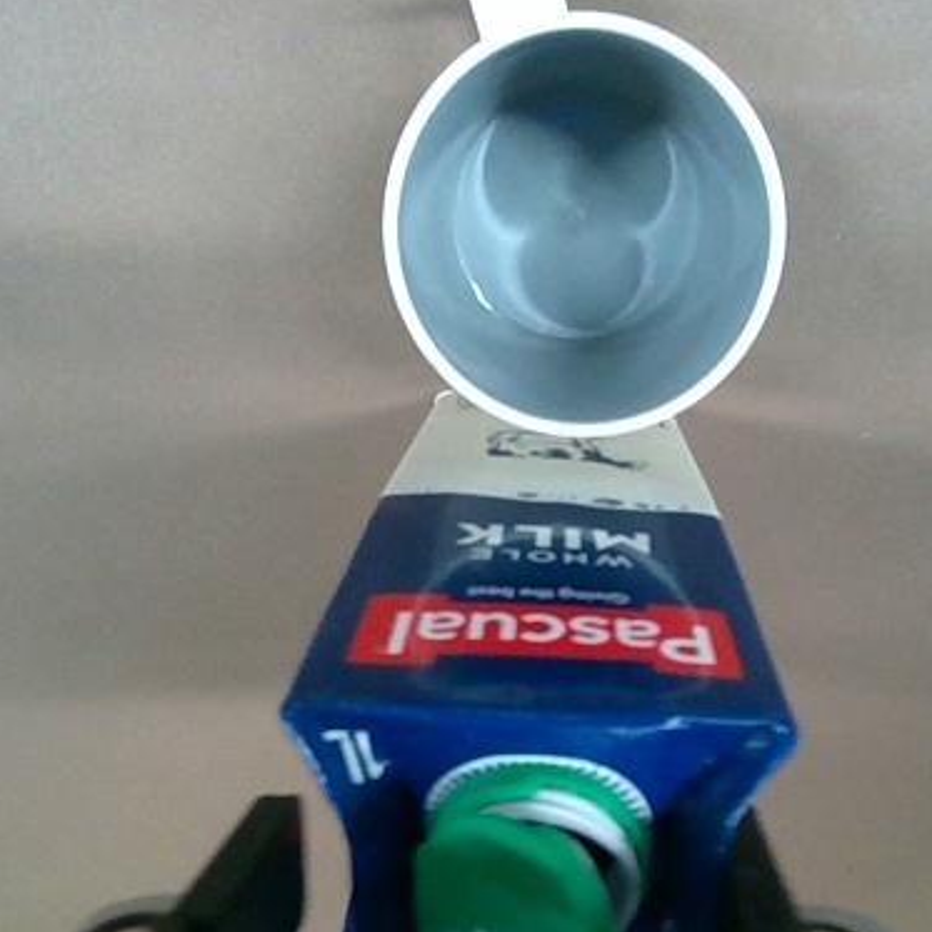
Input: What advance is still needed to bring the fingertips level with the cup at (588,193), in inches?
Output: Looks like 5.0in.
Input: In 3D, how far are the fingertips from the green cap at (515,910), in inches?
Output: The gap is 1.8in.
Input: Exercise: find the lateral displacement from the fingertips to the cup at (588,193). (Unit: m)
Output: It's 0.017m right.
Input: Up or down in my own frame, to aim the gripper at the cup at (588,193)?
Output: The gripper should go up.
